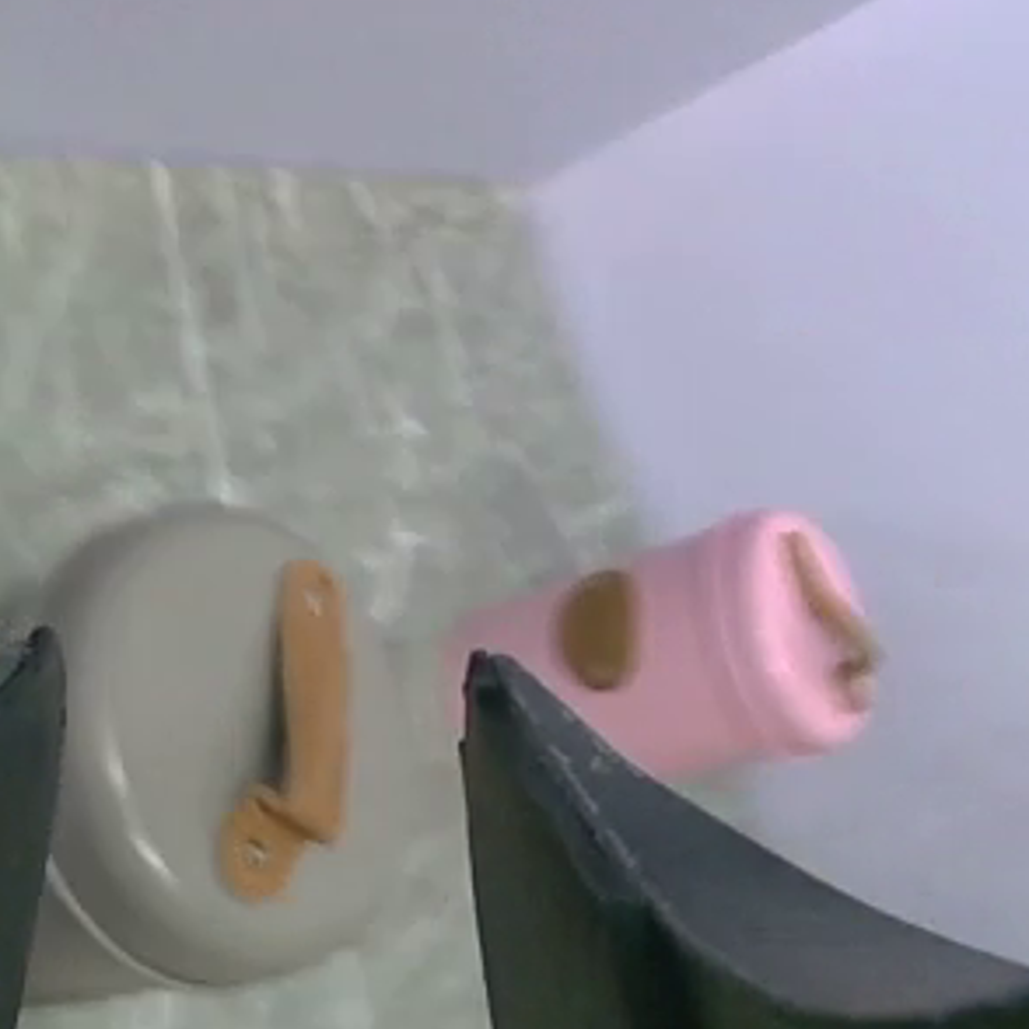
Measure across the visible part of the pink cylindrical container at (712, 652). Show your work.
Physical span ≈ 9.4 cm
Edge pixels: (623, 565), (700, 772)
Span in pixels = sqrt((700 - 623)^2 + (772 - 565)^2) = 221 px
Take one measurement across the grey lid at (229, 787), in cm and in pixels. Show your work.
Physical span ≈ 10.3 cm
Edge pixels: (222, 508), (235, 980)
Span in pixels = sqrt((235 - 222)^2 + (980 - 508)^2) = 472 px
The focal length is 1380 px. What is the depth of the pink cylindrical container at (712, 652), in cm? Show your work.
Distance from the camera = focal length * physical span / span in pixels = 1380 * 9.4 / 221 = 58.7 cm
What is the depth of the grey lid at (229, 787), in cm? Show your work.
Distance from the camera = focal length * physical span / span in pixels = 1380 * 10.3 / 472 = 30.1 cm
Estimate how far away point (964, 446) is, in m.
0.792
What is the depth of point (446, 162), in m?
0.792
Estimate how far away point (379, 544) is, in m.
0.646
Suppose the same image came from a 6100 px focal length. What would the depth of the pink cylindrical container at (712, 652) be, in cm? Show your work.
Distance from the camera = focal length * physical span / span in pixels = 6100 * 9.4 / 221 = 259.5 cm
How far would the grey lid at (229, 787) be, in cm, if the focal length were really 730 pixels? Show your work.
Distance from the camera = focal length * physical span / span in pixels = 730 * 10.3 / 472 = 15.9 cm
